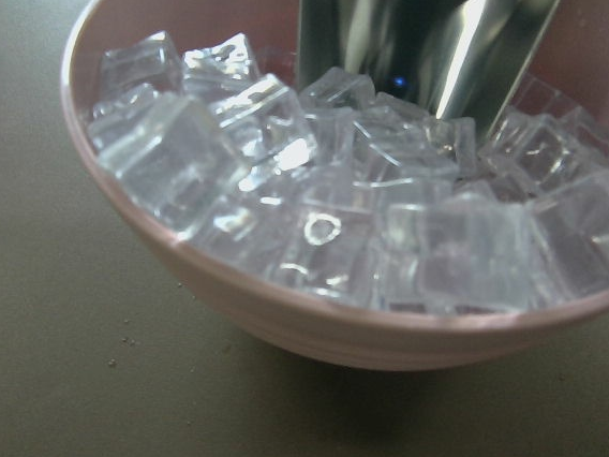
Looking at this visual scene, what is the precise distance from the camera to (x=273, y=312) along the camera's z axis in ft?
0.373

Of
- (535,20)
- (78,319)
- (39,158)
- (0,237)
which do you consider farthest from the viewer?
(39,158)

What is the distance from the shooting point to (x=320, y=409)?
194 millimetres

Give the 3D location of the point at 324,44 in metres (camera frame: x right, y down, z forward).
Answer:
(0.008, -0.074, 0.200)

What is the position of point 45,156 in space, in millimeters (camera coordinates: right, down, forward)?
(-138, -39, 264)

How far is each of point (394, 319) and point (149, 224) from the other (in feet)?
0.198

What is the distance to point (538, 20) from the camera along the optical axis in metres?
0.181

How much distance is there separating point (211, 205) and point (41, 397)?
4.71 inches

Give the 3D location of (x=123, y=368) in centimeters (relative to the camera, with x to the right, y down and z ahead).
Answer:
(-7.3, 5.7, 20.2)

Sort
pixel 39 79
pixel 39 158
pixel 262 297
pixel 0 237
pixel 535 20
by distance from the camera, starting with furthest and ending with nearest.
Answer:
1. pixel 39 79
2. pixel 39 158
3. pixel 0 237
4. pixel 535 20
5. pixel 262 297

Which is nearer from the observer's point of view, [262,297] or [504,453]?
[262,297]

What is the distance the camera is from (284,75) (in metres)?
0.227

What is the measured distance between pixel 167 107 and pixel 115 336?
10.9 centimetres

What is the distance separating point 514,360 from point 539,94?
11.0 centimetres

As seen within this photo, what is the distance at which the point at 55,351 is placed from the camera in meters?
0.206

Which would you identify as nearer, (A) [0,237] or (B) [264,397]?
(B) [264,397]

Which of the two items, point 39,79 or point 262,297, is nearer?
point 262,297

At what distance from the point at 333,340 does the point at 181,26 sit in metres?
0.137

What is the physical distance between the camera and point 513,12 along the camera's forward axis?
179 millimetres

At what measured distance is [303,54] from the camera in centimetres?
20.7

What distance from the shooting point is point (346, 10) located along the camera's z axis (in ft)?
0.616

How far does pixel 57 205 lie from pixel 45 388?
9.2cm

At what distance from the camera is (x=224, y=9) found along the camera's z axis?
201 millimetres
